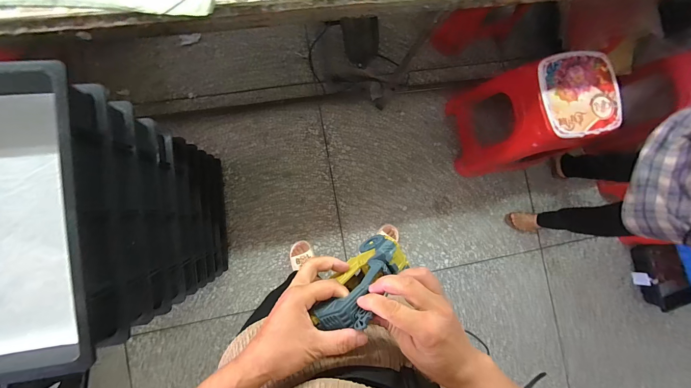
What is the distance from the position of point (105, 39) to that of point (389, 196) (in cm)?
125.4

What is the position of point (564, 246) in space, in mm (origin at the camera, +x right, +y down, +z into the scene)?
(952, 230, 1270)

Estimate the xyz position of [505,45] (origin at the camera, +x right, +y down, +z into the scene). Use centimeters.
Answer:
(68.7, -64.1, 125.6)

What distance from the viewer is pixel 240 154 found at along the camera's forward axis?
3.972ft

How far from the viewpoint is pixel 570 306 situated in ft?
4.066

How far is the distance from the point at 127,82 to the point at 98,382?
3.794 feet

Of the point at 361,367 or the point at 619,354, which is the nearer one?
the point at 361,367

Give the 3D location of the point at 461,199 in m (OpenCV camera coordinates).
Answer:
(0.522, 0.024, 1.315)

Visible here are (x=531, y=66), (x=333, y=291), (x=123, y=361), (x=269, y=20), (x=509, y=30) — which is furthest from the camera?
(x=509, y=30)

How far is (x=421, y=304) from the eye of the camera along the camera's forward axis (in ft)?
0.952

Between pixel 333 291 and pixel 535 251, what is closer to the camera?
pixel 333 291

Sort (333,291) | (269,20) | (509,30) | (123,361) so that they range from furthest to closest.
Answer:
(509,30) > (123,361) > (269,20) > (333,291)

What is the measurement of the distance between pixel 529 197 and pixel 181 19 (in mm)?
1402

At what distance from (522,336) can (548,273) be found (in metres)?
0.295

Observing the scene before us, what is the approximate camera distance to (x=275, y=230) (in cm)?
121.5

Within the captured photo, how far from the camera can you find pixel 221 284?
117.5cm

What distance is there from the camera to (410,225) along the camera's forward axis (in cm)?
129.6

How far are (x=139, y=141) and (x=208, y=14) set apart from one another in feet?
0.942

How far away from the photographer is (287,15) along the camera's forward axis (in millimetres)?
598

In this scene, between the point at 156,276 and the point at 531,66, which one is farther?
the point at 531,66

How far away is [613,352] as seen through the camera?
3.943 feet

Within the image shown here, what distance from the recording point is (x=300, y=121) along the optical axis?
126.7 centimetres

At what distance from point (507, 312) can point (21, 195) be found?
1554mm
